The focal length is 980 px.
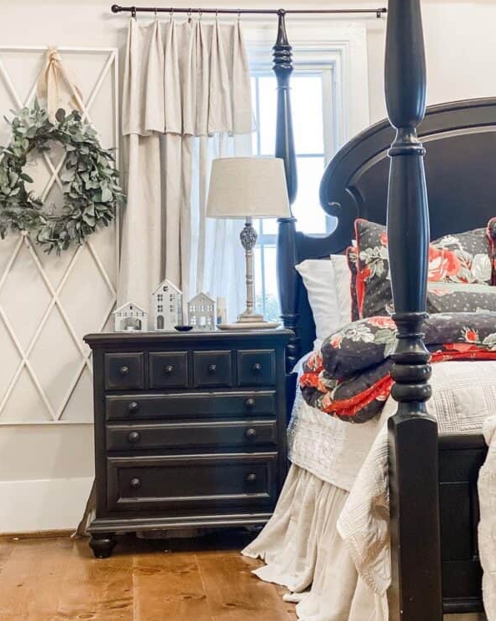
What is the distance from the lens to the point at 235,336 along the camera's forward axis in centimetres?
380

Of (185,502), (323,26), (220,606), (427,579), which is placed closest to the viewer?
(427,579)

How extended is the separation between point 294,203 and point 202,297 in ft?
2.03

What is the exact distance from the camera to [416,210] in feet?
7.66

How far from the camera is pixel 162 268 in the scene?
170 inches

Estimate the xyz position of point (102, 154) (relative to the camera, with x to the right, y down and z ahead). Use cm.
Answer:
(-63, -68, 426)

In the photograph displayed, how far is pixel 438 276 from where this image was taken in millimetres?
3714

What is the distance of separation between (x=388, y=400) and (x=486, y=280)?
51.3 inches

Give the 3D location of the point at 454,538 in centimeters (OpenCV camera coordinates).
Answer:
(48, 53, 229)

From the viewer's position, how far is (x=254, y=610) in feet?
9.56

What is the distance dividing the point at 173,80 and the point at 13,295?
1.18 metres

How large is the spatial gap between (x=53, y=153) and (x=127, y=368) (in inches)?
44.2

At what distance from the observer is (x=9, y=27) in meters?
4.34

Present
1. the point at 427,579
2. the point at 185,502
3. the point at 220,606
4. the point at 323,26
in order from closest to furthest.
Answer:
the point at 427,579
the point at 220,606
the point at 185,502
the point at 323,26

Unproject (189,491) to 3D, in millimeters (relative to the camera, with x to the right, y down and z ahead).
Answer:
(-224, 693, 3781)

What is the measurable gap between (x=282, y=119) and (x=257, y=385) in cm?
120

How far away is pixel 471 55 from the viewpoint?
451 centimetres

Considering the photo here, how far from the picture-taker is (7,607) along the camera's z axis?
121 inches

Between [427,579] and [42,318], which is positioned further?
[42,318]

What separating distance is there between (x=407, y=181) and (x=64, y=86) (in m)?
2.43

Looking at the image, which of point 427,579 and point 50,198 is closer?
point 427,579

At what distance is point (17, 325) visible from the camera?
4.31m

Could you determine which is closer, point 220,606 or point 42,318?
point 220,606
